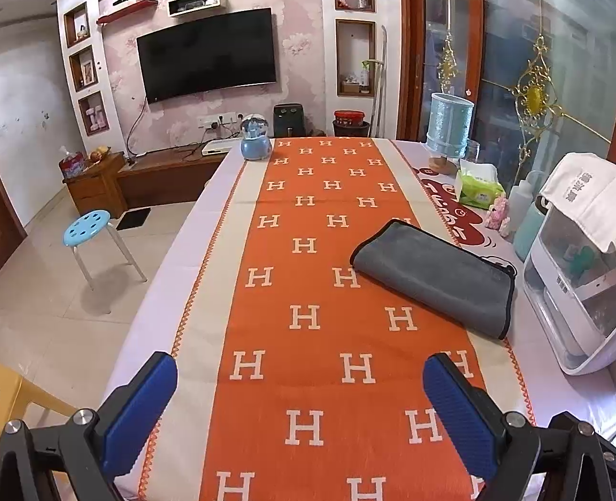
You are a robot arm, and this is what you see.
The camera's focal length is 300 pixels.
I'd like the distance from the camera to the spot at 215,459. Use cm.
around 27.0 cm
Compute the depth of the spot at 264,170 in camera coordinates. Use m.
around 0.868 m
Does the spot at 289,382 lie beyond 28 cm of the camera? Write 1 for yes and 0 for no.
1
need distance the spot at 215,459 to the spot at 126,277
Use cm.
around 171.0 cm
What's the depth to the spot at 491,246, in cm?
around 57.4 cm
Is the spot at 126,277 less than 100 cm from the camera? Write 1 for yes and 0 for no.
0
